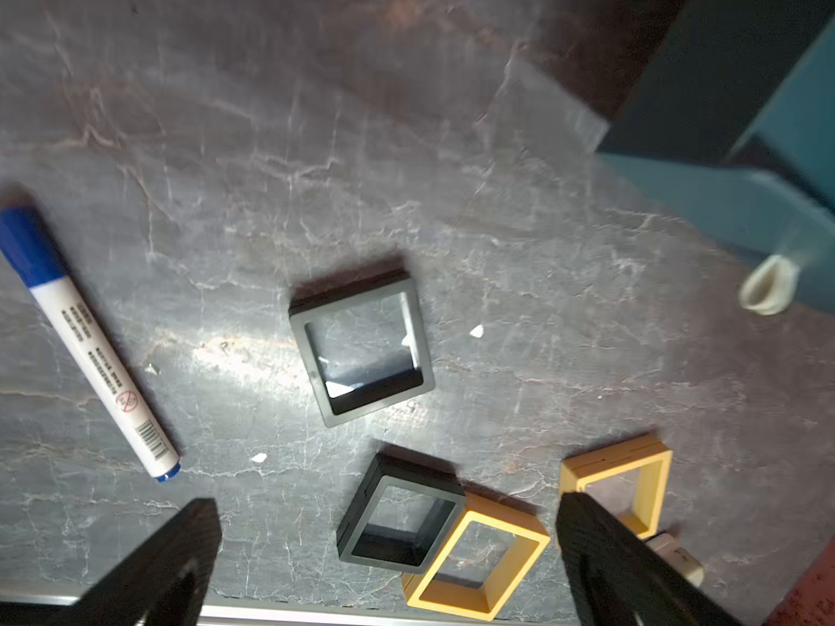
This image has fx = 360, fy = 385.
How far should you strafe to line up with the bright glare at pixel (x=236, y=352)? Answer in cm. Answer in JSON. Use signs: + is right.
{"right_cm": -8.7}
